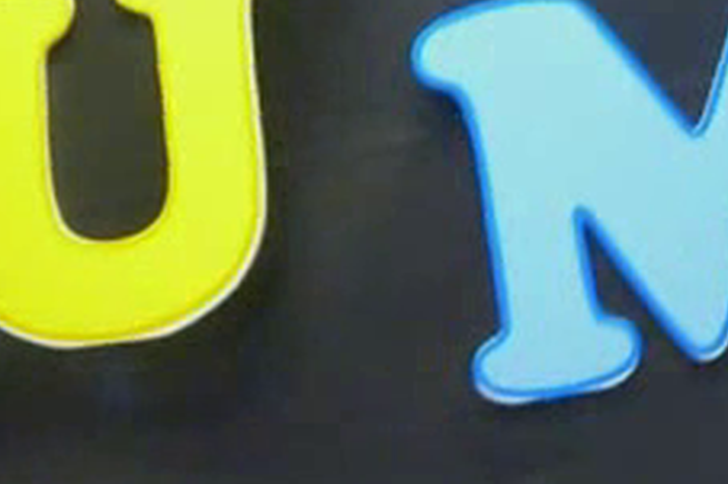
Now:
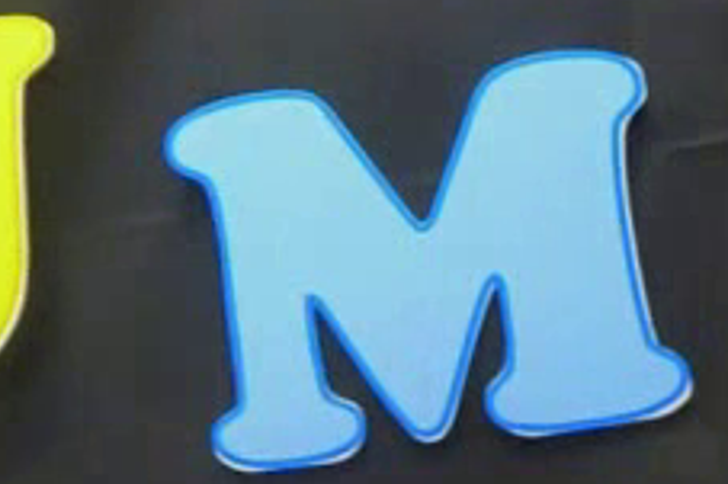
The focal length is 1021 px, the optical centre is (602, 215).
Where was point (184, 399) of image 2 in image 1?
[441, 328]
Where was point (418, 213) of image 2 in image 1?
[690, 117]
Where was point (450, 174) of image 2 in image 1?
[721, 76]
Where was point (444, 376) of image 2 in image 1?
[722, 289]
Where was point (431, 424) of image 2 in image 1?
[708, 341]
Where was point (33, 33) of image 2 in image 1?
out of view
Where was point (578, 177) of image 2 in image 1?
out of view
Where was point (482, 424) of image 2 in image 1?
out of view
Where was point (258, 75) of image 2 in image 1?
out of view
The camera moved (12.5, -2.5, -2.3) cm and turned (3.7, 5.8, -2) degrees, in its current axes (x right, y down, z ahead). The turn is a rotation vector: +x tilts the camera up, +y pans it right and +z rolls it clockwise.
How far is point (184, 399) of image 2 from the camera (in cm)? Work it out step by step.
In image 1: (441, 328)
Lens distortion: too large to triangulate
Estimated depth ≈ 68.0 cm
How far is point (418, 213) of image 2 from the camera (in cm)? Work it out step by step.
In image 1: (690, 117)
Lens distortion: too large to triangulate
Estimated depth ≈ 71.6 cm
